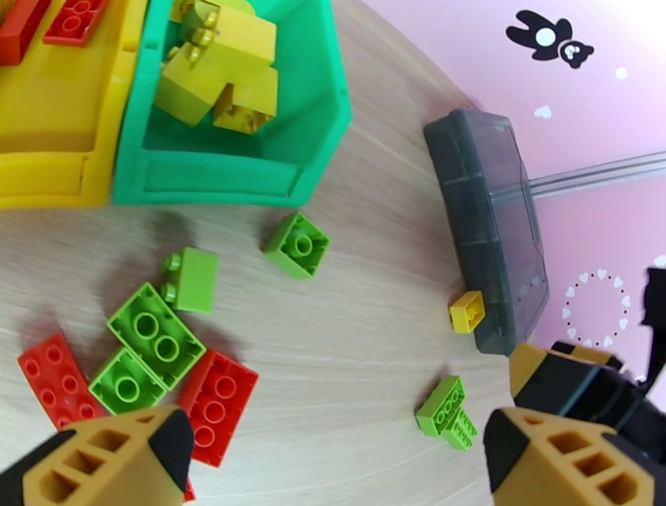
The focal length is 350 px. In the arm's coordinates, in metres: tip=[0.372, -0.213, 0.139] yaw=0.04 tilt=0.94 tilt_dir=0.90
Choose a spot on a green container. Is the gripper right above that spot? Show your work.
Green container: pixel (170, 162)
Going straight down, the gripper lands at: (204, 377)
Gap right in the picture ≈ -0.034 m
Gap up in the picture ≈ 0.101 m
Picture right, in the arm's axes = (cos(yaw), sin(yaw)) = (cos(0.04), sin(0.04)) = (0.999, 0.040)
Picture up, in the arm's axes = (-sin(yaw), cos(yaw)) = (-0.040, 0.999)
Move = gap right · picture right + gap up · picture up = -0.034 · (0.999, 0.040) + 0.101 · (-0.040, 0.999) = (-0.038, 0.100) m
New position = tip + move = (0.372, -0.213) + (-0.038, 0.100) = (0.334, -0.113) m
Distance to move = √((-0.038)² + 0.100²) = 0.107 m
Lined up (within 0.02 m)? 0.107 ≥ 0.02, so no
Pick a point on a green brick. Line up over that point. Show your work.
Green brick: pixel (162, 344)
Going straight down, the gripper lands at: (204, 377)
Gap right in the picture ≈ -0.022 m
Gap up in the picture ≈ 0.016 m
Picture right, in the arm's axes = (cos(yaw), sin(yaw)) = (cos(0.04), sin(0.04)) = (0.999, 0.040)
Picture up, in the arm's axes = (-sin(yaw), cos(yaw)) = (-0.040, 0.999)
Move = gap right · picture right + gap up · picture up = -0.022 · (0.999, 0.040) + 0.016 · (-0.040, 0.999) = (-0.023, 0.015) m
New position = tip + move = (0.372, -0.213) + (-0.023, 0.015) = (0.349, -0.198) m
Distance to move = √((-0.023)² + 0.015²) = 0.027 m
Lined up already (within 0.02 m)? 0.027 ≥ 0.02, so no
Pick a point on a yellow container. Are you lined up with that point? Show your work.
Yellow container: pixel (63, 99)
Going straight down, the gripper lands at: (204, 377)
Gap right in the picture ≈ -0.108 m
Gap up in the picture ≈ 0.149 m
Picture right, in the arm's axes = (cos(yaw), sin(yaw)) = (cos(0.04), sin(0.04)) = (0.999, 0.040)
Picture up, in the arm's axes = (-sin(yaw), cos(yaw)) = (-0.040, 0.999)
Move = gap right · picture right + gap up · picture up = -0.108 · (0.999, 0.040) + 0.149 · (-0.040, 0.999) = (-0.114, 0.145) m
New position = tip + move = (0.372, -0.213) + (-0.114, 0.145) = (0.258, -0.068) m
Distance to move = √((-0.114)² + 0.145²) = 0.184 m
Lined up (within 0.02 m)? 0.184 ≥ 0.02, so no
